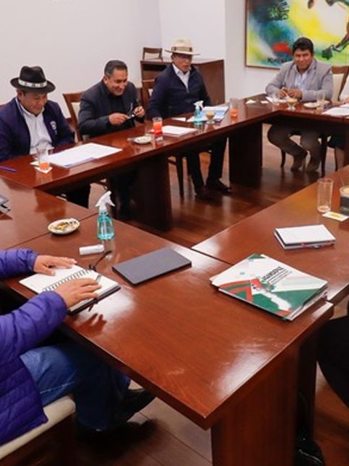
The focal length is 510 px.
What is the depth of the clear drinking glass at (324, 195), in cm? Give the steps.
Endpoints: (325, 177), (324, 213)
True size: about 14.7 cm
Apparent size = sqrt((325 - 324)^2 + (213 - 177)^2) = 36 px
Depth = focal length * true size / apparent size = 510 * 14.7 / 36 = 208.2 cm
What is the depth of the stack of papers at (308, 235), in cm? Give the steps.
Endpoints: (277, 239), (332, 234)
True size: about 19.3 cm
Apparent size = sqrt((332 - 277)^2 + (239 - 234)^2) = 55 px
Depth = focal length * true size / apparent size = 510 * 19.3 / 55 = 179.0 cm
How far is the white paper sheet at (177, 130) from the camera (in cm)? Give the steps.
Endpoints: (162, 127), (194, 131)
True size: about 21.3 cm
Apparent size = sqrt((194 - 162)^2 + (131 - 127)^2) = 32 px
Depth = focal length * true size / apparent size = 510 * 21.3 / 32 = 339.5 cm
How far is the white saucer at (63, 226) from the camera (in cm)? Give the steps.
Endpoints: (47, 230), (80, 224)
True size: about 12.4 cm
Apparent size = sqrt((80 - 47)^2 + (230 - 224)^2) = 34 px
Depth = focal length * true size / apparent size = 510 * 12.4 / 34 = 186.0 cm
